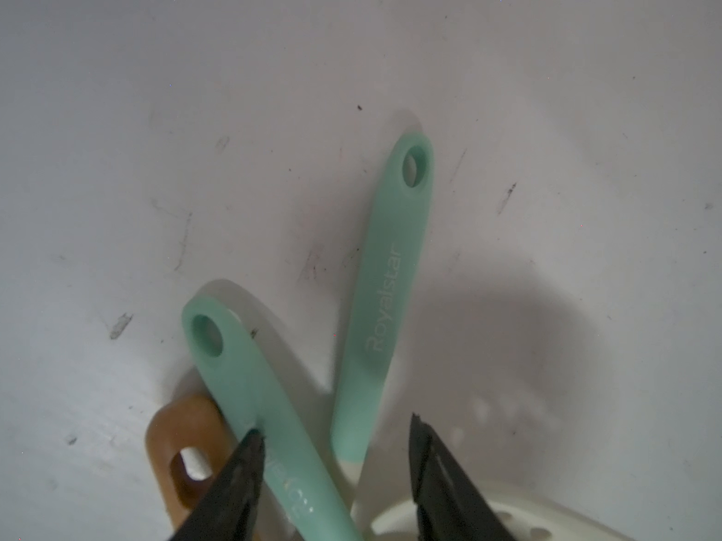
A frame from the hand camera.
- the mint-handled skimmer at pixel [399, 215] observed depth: 10.8 centimeters.
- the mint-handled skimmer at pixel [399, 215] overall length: 11.5 centimeters.
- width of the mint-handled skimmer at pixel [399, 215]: 1.9 centimeters.
